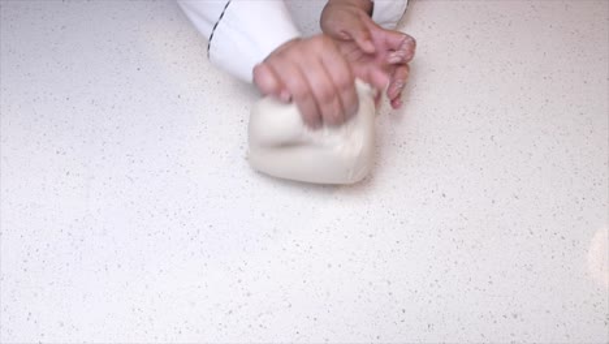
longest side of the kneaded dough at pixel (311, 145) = 0.5 feet
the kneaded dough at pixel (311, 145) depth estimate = 4.0 feet
